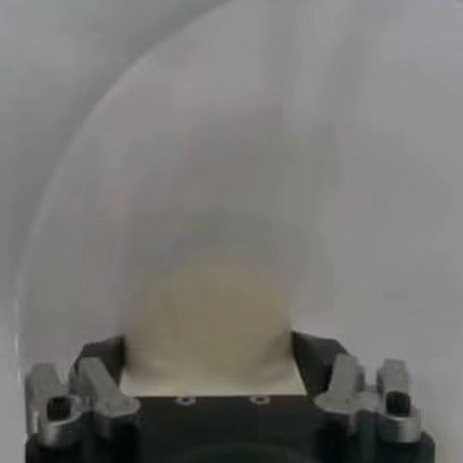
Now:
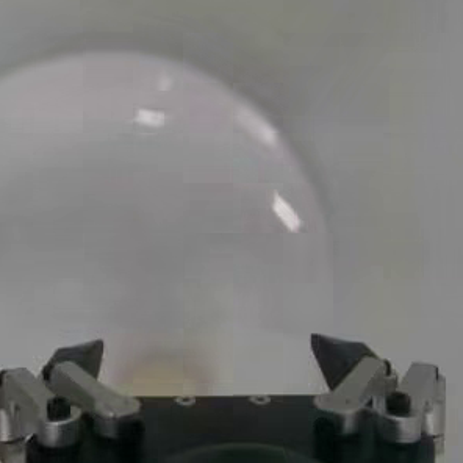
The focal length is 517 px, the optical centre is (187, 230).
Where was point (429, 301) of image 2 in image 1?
out of view
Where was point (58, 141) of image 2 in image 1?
[274, 109]
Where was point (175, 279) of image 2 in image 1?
[413, 314]
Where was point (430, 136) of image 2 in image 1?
out of view
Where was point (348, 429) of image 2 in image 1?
on the gripper
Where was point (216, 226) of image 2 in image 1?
out of view
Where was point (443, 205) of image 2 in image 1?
out of view
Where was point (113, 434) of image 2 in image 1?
on the gripper
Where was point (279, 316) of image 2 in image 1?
out of view
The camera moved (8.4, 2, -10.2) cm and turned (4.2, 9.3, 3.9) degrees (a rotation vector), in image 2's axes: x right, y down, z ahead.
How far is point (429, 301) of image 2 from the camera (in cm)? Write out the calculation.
Match in image 1: out of view, so can't triangulate
Estimated depth ≈ 46.6 cm
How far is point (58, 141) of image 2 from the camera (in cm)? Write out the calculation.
Match in image 1: (274, 109)
Lens distortion: small
Without the rotation = (274, 109) rotated by (-4.2, -9.3, -3.9) degrees = (182, 147)
Shift in x = 182 − 58 = 124 px
Pixels from centre = 182 − 187 = -5 px
Depth = (focal length × move right − pixels from centre × move ahead) / shift = (517 × 8.4 − (-5) × (-10.2)) / 124 = (4342.8 − 51) / 124 = 4291.8 / 124 = 34.6 cm
